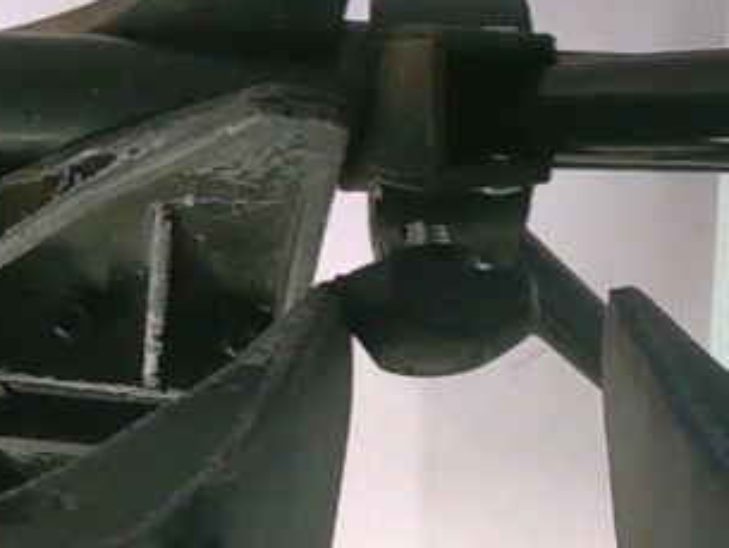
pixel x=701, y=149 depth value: 0.112 m
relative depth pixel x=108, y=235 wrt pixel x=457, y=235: 0.030 m
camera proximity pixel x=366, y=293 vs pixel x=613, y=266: pixel x=366, y=293
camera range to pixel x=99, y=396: 0.195 m
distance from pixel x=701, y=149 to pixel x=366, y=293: 0.049 m
